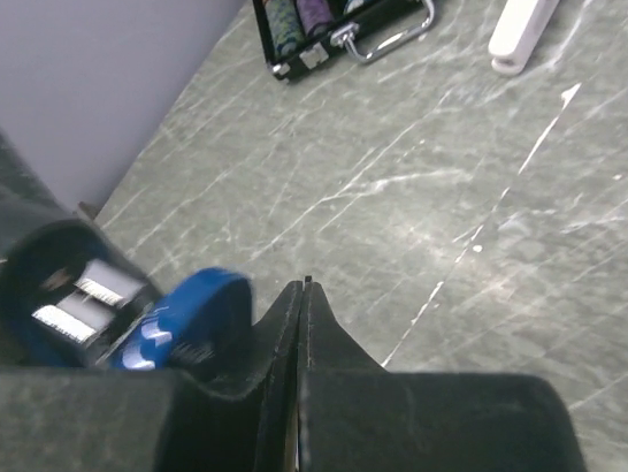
<question>Next, the distance between point (395, 75) and point (467, 151).
a. 13.5 centimeters b. 26.4 centimeters</question>
<answer>a</answer>
<question>what depth is point (573, 115) at
a. 38.9 centimeters b. 18.9 centimeters c. 9.1 centimeters</question>
<answer>a</answer>
<question>depth of point (467, 151) relative to point (83, 344), how much more
a. 34.0 centimeters b. 61.0 centimeters</question>
<answer>a</answer>
<question>Tell me how far into the scene point (434, 33) sits, measured from the camera.
a. 24.3 centimeters b. 49.3 centimeters c. 12.0 centimeters</question>
<answer>b</answer>
<question>Estimate depth: point (473, 74).
a. 21.3 centimeters b. 45.2 centimeters c. 10.0 centimeters</question>
<answer>b</answer>
